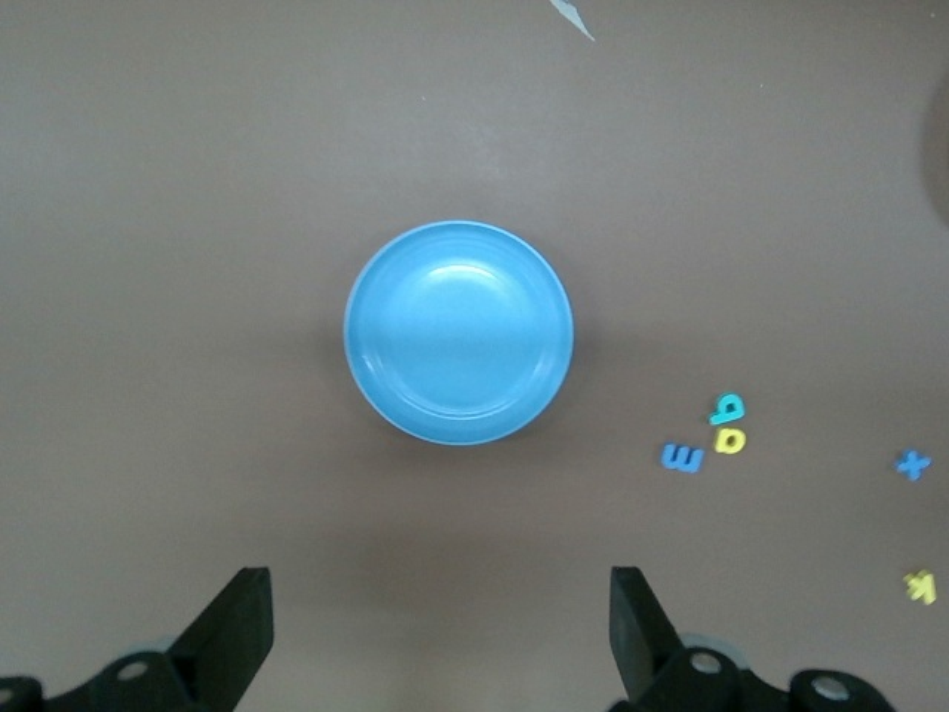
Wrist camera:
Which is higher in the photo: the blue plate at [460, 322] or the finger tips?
the blue plate at [460, 322]
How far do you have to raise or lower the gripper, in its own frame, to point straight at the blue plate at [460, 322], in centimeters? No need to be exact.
up: 7 centimeters
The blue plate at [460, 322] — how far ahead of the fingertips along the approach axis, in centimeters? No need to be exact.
36 centimeters
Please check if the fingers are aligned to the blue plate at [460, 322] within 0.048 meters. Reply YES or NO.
NO
